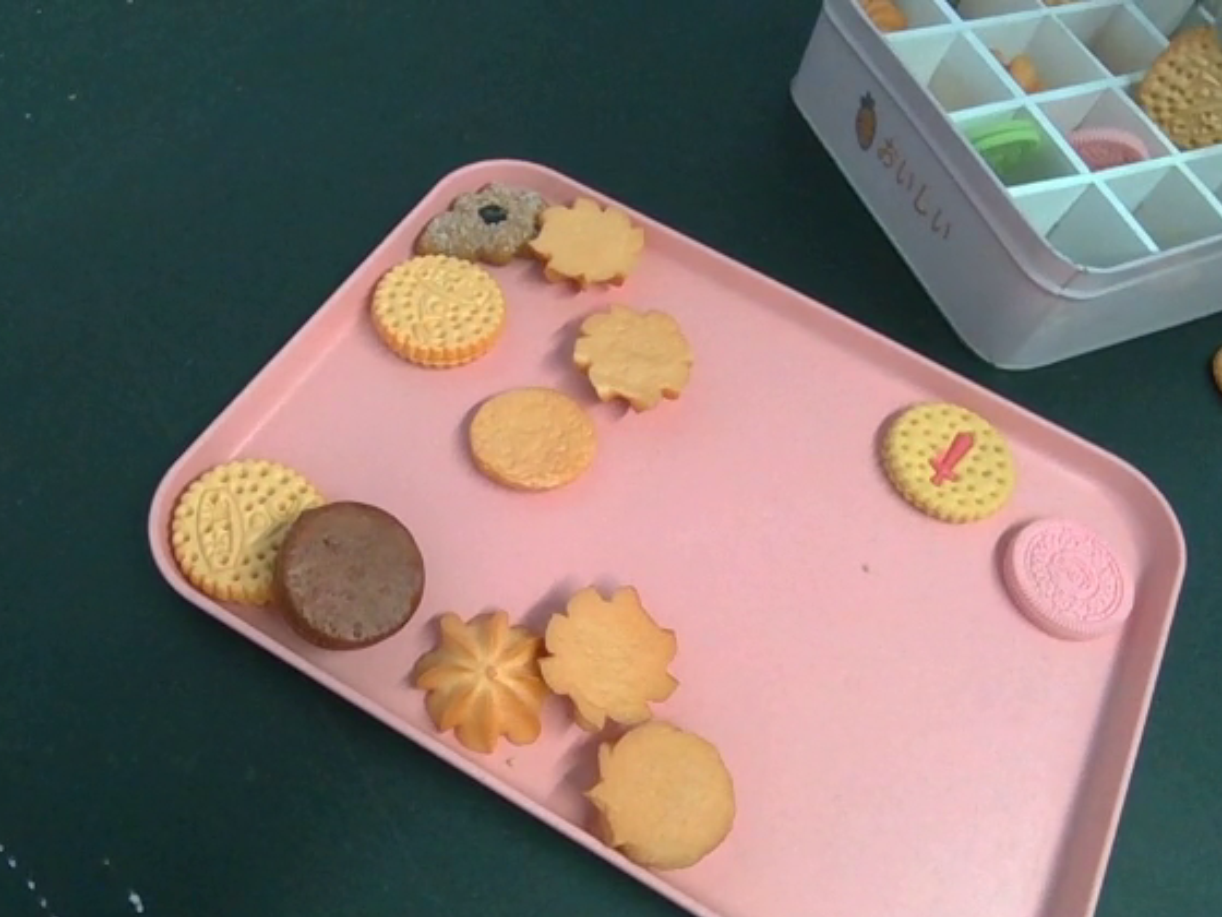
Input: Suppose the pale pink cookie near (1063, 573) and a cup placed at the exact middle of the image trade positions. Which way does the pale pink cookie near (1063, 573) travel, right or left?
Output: Left.
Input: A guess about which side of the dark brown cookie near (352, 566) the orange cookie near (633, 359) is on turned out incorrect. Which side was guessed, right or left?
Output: Left.
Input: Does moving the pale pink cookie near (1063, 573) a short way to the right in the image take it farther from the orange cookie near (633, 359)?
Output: Yes.
